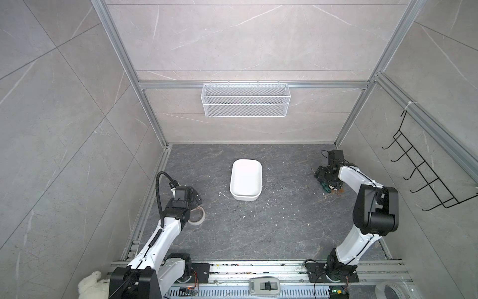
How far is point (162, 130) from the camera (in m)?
1.176
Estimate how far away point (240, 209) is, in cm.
92.9
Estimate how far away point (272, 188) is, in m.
1.008
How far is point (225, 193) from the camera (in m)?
0.988
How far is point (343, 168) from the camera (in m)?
0.683
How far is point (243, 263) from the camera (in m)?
0.781
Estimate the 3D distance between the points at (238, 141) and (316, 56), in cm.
66.4
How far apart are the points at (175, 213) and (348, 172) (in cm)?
62.1
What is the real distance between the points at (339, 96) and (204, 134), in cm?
83.5
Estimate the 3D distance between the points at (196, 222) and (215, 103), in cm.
58.5
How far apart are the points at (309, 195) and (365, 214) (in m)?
0.492
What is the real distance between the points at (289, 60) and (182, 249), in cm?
100.2
